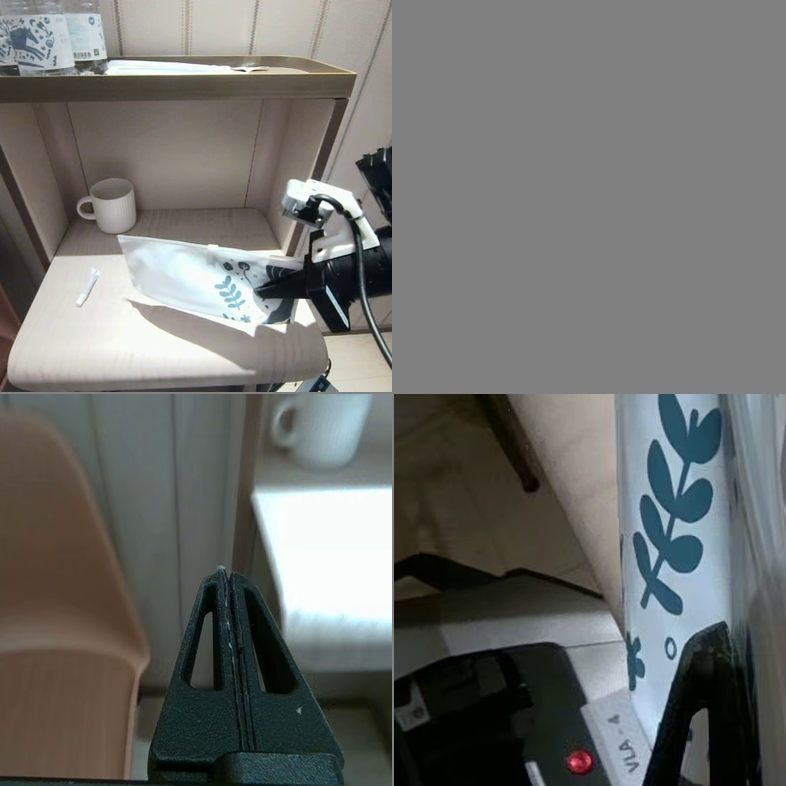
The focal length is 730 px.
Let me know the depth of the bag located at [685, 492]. Around 0.130 m.
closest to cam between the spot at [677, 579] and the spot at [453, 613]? It looks like the spot at [677, 579] is nearer.
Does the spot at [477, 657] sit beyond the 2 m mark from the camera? nope
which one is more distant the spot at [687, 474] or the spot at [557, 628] The spot at [557, 628], by depth.
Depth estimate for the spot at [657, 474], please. That's 0.138 m.
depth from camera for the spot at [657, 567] 0.144 m.
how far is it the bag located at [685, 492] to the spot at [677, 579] It's about 0.017 m.
